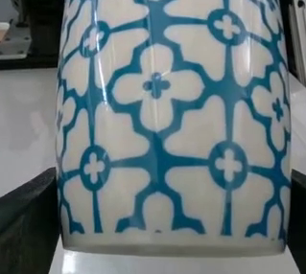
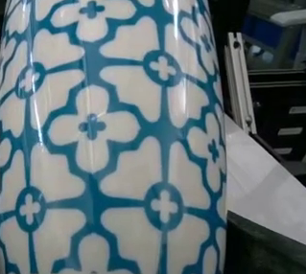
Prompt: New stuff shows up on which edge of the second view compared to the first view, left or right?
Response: Right.

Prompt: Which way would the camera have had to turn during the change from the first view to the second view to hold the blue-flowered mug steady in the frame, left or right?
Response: Left.

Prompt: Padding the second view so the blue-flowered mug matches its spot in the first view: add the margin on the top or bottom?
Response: Bottom.

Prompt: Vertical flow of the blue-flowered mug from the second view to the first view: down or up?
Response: Up.

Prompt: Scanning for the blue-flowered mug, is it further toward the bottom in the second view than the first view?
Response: Yes.

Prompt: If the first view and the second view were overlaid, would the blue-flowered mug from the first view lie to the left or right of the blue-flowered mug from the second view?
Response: Right.

